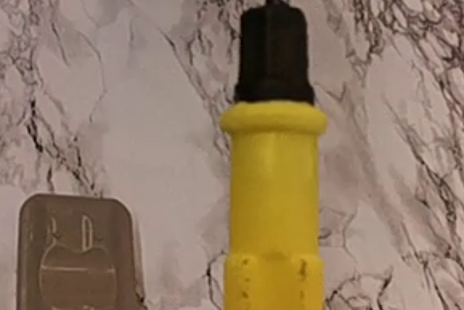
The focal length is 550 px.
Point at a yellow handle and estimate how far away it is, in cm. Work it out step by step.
Location: (273, 267)
Edge pixels: (225, 282), (323, 282)
Apparent size = 323 - 225 = 98 px
Physical size ≈ 1.6 cm
Depth = focal length × physical size / apparent size = 550 × 1.6 / 98 = 9.0 cm
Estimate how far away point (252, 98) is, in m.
0.093
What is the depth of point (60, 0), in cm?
31.4
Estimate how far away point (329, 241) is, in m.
0.276
